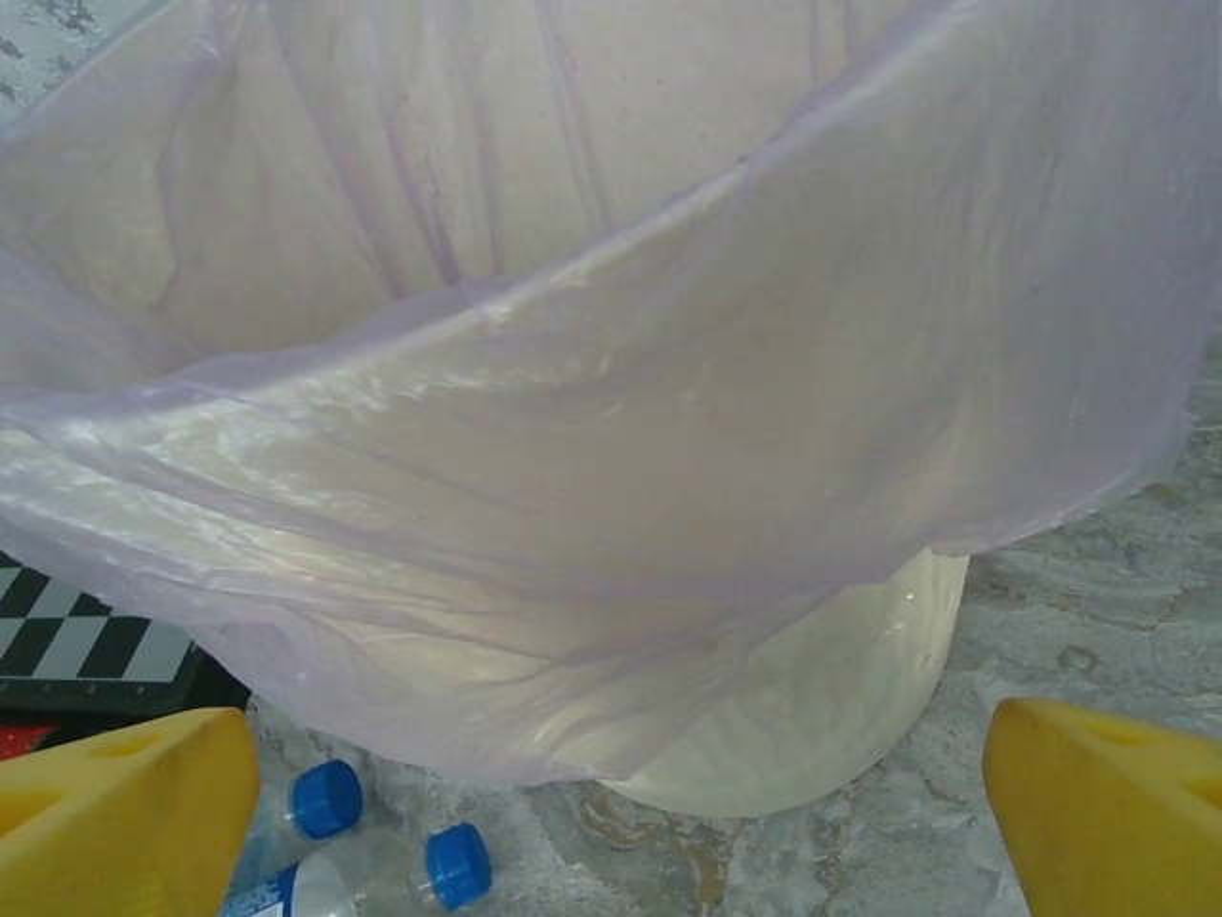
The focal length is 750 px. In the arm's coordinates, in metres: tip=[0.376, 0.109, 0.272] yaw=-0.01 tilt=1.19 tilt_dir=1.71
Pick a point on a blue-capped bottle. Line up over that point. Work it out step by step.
Blue-capped bottle: pixel (367, 874)
Spot straight below the gripper: below the image
Gap right in the image ≈ -0.208 m
Gap up in the image ≈ 0.048 m
Image right, in the arm's axes = (cos(yaw), sin(yaw)) = (cos(-0.01), sin(-0.01)) = (1.000, -0.010)
Image up, in the arm's axes = (-sin(yaw), cos(yaw)) = (0.010, 1.000)
Move = gap right × image right + gap up × image up = -0.208 × (1.000, -0.010) + 0.048 × (0.010, 1.000) = (-0.208, 0.050) m
Target = tip + move = (0.376, 0.109) + (-0.208, 0.050) = (0.168, 0.159) m
Length of the move = √((-0.208)² + 0.050²) = 0.214 m
Lined up already (within 0.02 m)? 0.214 ≥ 0.02, so no
